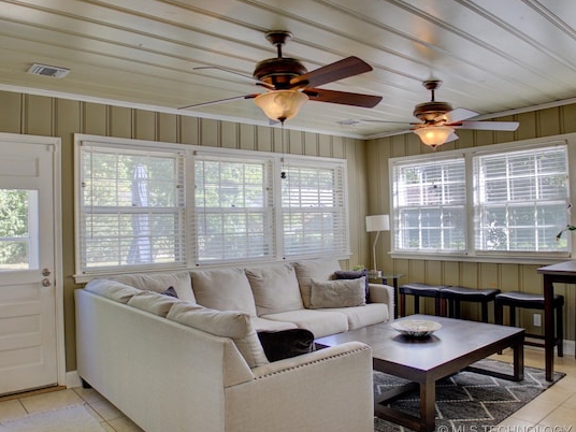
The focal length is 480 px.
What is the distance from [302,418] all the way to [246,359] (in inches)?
16.5

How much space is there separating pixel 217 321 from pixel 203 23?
5.42ft

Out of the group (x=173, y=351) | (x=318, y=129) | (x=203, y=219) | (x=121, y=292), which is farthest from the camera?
(x=318, y=129)

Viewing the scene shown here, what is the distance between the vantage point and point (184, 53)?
10.5 ft

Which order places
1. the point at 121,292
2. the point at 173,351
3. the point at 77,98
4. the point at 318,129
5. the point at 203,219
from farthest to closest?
the point at 318,129
the point at 203,219
the point at 77,98
the point at 121,292
the point at 173,351

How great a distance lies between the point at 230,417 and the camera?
213 centimetres

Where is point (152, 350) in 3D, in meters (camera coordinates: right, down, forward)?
(-0.77, 0.77, 2.74)

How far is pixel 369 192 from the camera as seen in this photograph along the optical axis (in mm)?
6517

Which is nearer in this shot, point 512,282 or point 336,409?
point 336,409

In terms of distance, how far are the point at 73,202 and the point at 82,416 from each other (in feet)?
5.67

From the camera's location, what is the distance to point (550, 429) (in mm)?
3014

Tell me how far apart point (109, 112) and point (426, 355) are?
3.32 metres

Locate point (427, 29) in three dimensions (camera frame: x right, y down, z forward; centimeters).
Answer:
(83, -111, 286)

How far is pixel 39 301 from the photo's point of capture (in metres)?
3.93

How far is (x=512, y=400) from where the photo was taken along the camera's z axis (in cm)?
348

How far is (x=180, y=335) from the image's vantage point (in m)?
2.46

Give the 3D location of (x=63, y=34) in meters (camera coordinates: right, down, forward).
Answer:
(-1.31, -1.06, 2.82)

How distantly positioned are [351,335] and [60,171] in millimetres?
2757

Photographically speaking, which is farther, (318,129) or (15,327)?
(318,129)

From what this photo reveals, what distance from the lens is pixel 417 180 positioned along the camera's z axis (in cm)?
602

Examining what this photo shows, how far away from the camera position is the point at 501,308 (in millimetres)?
4831

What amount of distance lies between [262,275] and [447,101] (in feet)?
8.23

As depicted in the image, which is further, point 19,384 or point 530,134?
point 530,134
